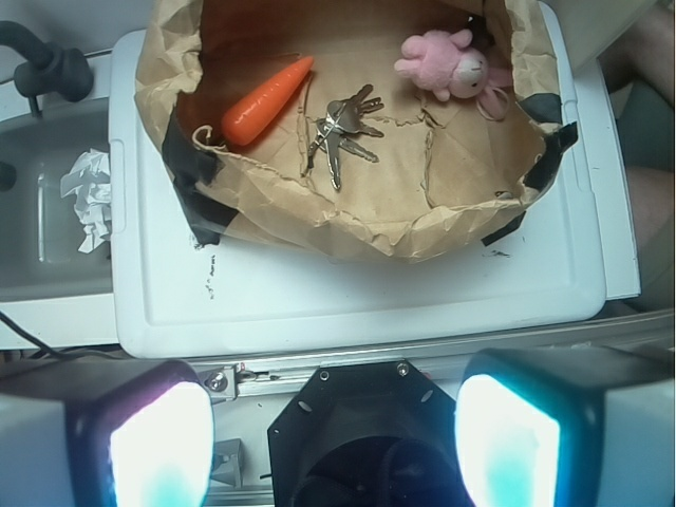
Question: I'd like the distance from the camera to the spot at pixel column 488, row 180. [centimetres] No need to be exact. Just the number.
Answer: 28

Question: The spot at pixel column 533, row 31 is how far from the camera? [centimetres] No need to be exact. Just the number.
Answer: 18

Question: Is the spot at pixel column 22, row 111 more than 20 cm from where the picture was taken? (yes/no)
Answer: Yes

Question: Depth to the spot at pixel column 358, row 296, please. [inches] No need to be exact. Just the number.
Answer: 11

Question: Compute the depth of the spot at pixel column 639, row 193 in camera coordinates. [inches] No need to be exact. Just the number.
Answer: 15

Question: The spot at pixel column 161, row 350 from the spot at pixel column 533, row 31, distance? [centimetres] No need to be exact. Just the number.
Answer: 34

